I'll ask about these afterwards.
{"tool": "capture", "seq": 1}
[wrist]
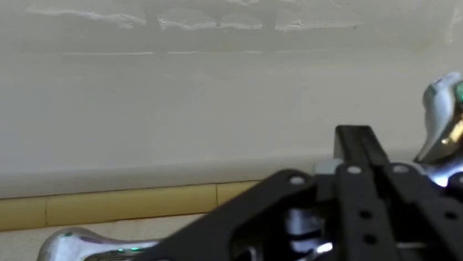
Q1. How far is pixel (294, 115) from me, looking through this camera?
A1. 452 millimetres

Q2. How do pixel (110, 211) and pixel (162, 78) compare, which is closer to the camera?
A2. pixel (110, 211)

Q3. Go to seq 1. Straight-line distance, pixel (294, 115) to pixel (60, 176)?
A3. 241 millimetres

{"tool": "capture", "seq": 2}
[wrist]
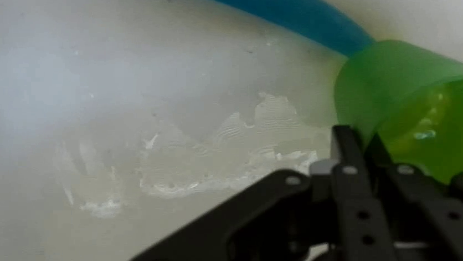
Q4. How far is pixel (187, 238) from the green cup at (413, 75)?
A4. 105 millimetres

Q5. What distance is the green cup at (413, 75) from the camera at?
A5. 149 millimetres

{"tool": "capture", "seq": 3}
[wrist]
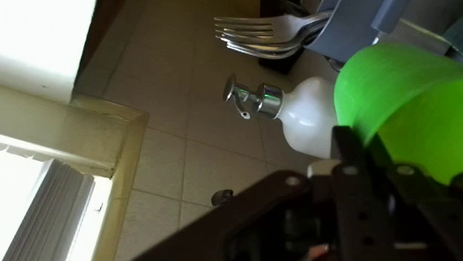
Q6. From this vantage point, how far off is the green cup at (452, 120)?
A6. 178 millimetres

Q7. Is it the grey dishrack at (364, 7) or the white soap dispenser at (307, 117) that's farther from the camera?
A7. the white soap dispenser

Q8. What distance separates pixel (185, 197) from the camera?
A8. 438 millimetres

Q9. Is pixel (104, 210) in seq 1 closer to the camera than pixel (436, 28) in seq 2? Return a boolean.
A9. false

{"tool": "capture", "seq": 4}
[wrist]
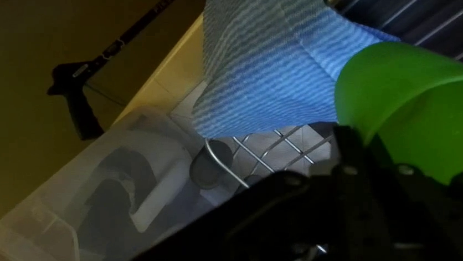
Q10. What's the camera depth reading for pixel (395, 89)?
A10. 146 millimetres

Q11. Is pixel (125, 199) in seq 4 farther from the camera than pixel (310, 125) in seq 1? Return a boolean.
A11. true

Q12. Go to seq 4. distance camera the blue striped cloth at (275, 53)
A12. 296 millimetres

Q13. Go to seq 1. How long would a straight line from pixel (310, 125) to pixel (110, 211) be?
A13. 220 millimetres

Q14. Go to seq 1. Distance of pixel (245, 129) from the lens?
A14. 437 millimetres

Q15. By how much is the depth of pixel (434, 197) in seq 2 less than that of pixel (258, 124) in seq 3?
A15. 510 millimetres

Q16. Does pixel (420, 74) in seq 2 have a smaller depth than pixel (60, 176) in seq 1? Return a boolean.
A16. true

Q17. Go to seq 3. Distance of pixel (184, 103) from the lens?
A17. 592 millimetres

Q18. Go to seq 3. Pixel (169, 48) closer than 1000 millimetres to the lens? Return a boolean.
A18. true

